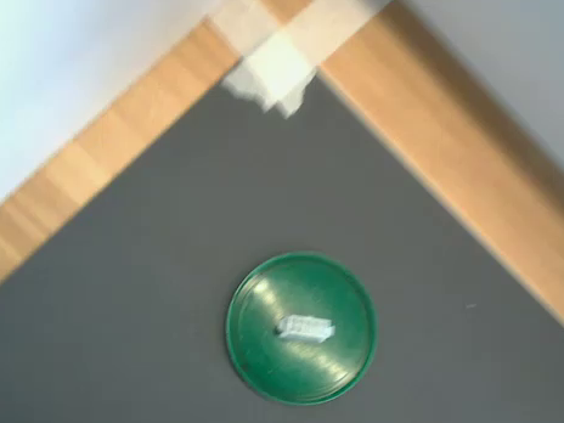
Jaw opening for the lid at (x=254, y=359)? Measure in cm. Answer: It measures about 8.5 centimeters.
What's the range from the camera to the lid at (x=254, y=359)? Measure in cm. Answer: Its depth is about 40.4 centimeters.
